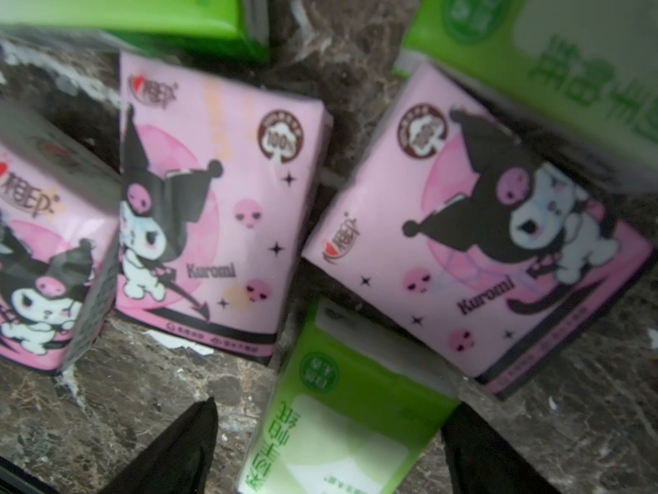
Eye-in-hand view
(1) Length of the straight line joining point (316, 332) and the green pack at pixel (340, 427)?
Solution: 0.029 m.
(2) Length of the straight line joining point (374, 269) and point (217, 459)?
Solution: 0.133 m.
(3) Length of the straight line joining point (258, 26) and point (427, 222)?
Solution: 0.063 m.
(4) Length of the straight line joining point (392, 453) and point (356, 101)?
Solution: 0.104 m.
(5) Compare the depth of point (217, 459) and the green pack at pixel (340, 427). Which is farther?
Solution: Point (217, 459).
(6) Please tell me the depth of point (392, 453) as seen from the camera.
Solution: 0.087 m.
(7) Tell me the distance from the camera to point (374, 269).
Solution: 0.072 m.
